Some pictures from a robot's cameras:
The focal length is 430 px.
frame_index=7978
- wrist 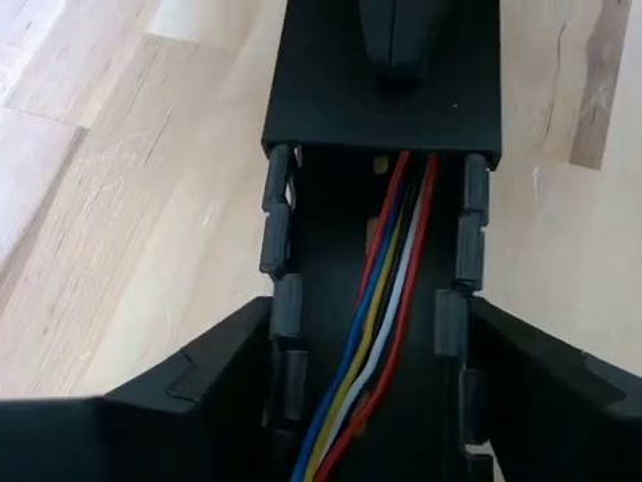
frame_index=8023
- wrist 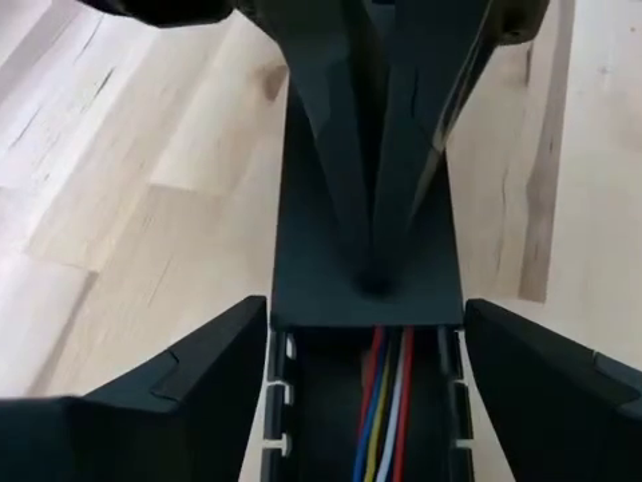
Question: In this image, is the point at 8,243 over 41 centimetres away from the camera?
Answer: no

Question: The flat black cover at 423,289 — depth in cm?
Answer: 10.4 centimetres

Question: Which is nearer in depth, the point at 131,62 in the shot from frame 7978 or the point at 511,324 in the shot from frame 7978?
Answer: the point at 511,324 in the shot from frame 7978

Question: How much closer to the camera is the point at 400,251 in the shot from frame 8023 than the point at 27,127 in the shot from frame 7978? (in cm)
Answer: 6.1 centimetres

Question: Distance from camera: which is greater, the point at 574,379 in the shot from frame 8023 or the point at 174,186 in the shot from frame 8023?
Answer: the point at 174,186 in the shot from frame 8023

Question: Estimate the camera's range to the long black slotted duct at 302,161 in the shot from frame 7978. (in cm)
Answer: 10.6 centimetres

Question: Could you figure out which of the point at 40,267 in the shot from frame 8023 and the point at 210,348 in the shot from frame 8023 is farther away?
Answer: the point at 40,267 in the shot from frame 8023

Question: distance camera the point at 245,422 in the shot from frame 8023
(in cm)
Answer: 8.7 centimetres

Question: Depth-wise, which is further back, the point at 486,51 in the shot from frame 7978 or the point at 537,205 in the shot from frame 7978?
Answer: the point at 537,205 in the shot from frame 7978

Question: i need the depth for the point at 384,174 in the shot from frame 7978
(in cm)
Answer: 10.7 centimetres

